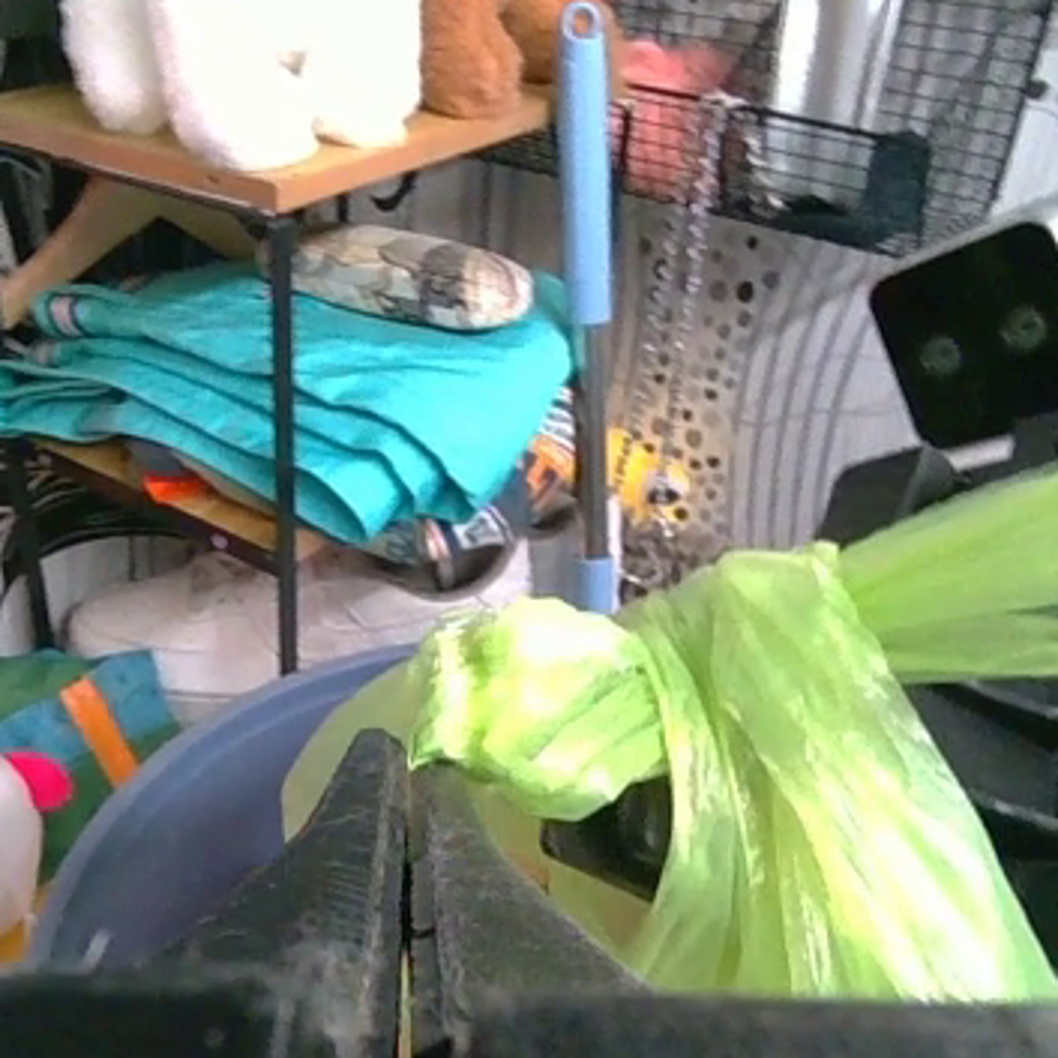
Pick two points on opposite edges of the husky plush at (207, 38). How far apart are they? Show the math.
Real span ≈ 14.9 cm
Edges: (64, 38), (418, 38)
Span in pixels = 418 - 64 = 354 px
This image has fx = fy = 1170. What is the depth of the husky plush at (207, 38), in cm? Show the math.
Distance = focal length * real span / span in pixels = 1170 * 14.9 / 354 = 49.2 cm
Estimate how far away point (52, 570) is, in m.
0.742
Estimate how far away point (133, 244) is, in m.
0.702
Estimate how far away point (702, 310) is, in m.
0.888
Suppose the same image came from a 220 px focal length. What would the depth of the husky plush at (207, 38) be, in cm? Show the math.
Distance = focal length * real span / span in pixels = 220 * 14.9 / 354 = 9.3 cm
